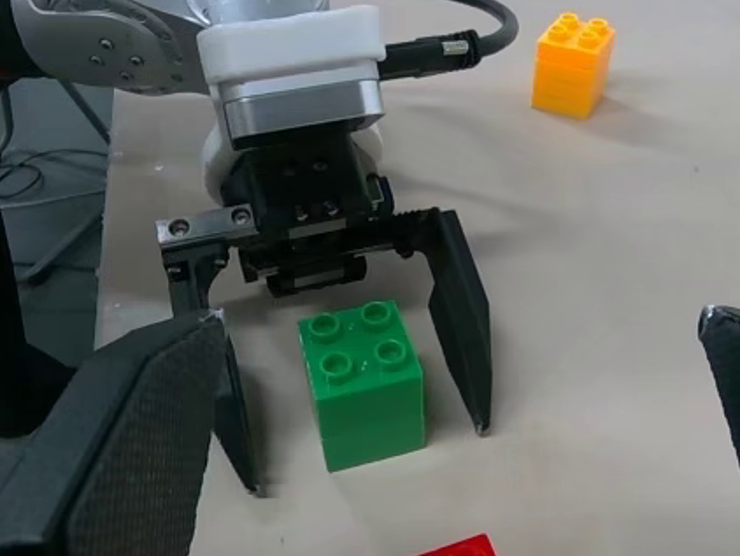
**Question:** Camera-to-spot at pixel [714, 179] range?
**Answer:** 12.0 in

**Question:** depth from camera for the spot at pixel [412, 395]
**Answer:** 7.6 in

**Question:** Report the depth value at the spot at pixel [519, 304].
**Answer:** 10.0 in

**Question:** Which is nearer to us in this shot, the spot at pixel [563, 516] or the spot at pixel [141, 439]?
**Answer:** the spot at pixel [141, 439]

**Question:** Tell me how far into the scene the spot at pixel [476, 297] sits, measured from the camera.
**Answer:** 8.9 in

**Question:** Please give distance of the spot at pixel [714, 179] from the spot at pixel [141, 439].
**Answer:** 11.8 in

**Question:** Distance between the spot at pixel [476, 297] and the spot at pixel [519, 304] please
**Answer:** 1.4 in

**Question:** I want to know how far the spot at pixel [607, 525] is from the camera.
**Answer:** 7.6 in

